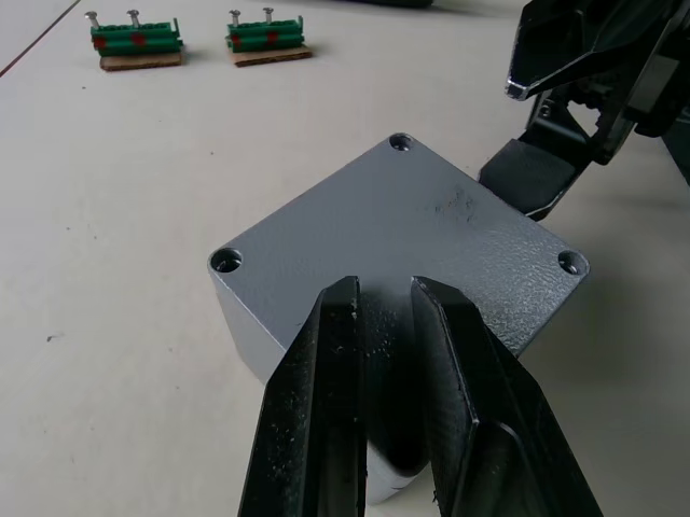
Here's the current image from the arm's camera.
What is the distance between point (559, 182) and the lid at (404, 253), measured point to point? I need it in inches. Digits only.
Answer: 2.8
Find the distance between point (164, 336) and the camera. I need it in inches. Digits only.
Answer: 6.0
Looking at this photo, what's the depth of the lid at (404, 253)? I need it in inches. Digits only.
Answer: 4.6
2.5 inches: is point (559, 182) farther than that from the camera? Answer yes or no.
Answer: Yes
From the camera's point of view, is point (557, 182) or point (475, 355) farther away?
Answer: point (557, 182)
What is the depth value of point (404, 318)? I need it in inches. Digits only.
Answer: 4.1
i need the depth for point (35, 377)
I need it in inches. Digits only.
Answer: 5.5
